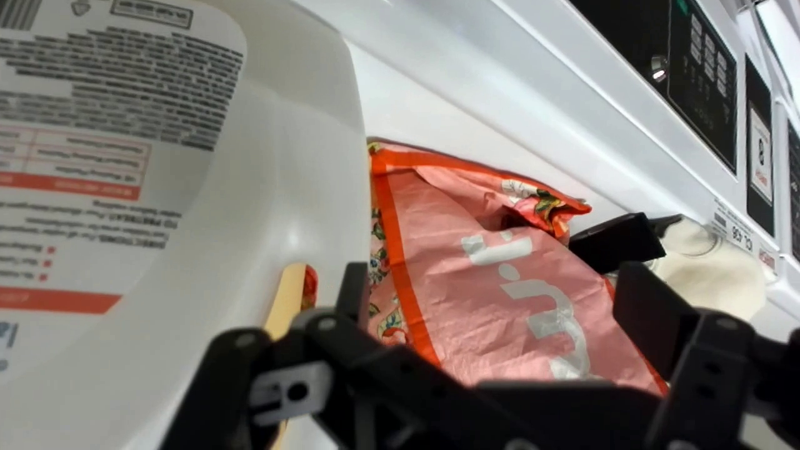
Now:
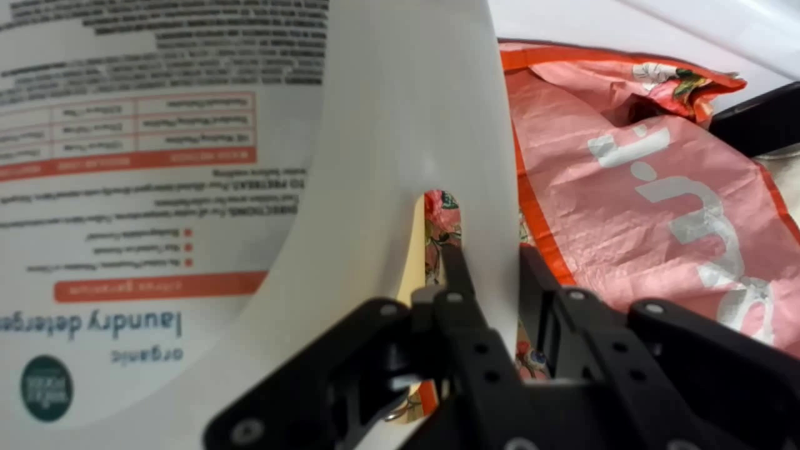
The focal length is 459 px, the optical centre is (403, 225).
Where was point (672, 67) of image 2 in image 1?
[534, 187]
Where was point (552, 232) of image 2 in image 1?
[424, 319]
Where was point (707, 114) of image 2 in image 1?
[564, 231]
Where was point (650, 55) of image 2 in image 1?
[515, 174]
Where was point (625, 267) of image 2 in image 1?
[487, 358]
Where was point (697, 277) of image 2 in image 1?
[549, 370]
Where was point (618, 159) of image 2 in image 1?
[487, 259]
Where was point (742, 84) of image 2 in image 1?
[588, 208]
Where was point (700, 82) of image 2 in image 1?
[556, 203]
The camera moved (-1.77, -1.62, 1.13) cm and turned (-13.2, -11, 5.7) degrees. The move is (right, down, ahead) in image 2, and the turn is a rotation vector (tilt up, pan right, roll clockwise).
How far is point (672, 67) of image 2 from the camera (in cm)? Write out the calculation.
Same point in image 1: (534, 187)
Lens distortion: small
Without the rotation = (534, 187) rotated by (13.2, 11, -5.7) degrees = (636, 49)
Shift in x = 636 − 672 = -36 px
Pixels from centre = 636 − 403 = 233 px
Depth = (focal length × move right − pixels from centre × move ahead) ÷ shift = (459 × (-1.77) − 233 × 1.13) ÷ (-36) = (-812.43 − 263.29) ÷ (-36) = -1075.72 ÷ (-36) = 29.9 cm
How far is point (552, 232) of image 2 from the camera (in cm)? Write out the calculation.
Same point in image 1: (424, 319)
Lens distortion: small
Without the rotation = (424, 319) rotated by (13.2, 11, -5.7) degrees = (517, 206)
Shift in x = 517 − 552 = -35 px
Pixels from centre = 517 − 403 = 114 px
Depth = (focal length × move right − pixels from centre × move ahead) ÷ shift = (459 × (-1.77) − 114 × 1.13) ÷ (-35) = (-812.43 − 128.82) ÷ (-35) = -941.25 ÷ (-35) = 26.9 cm
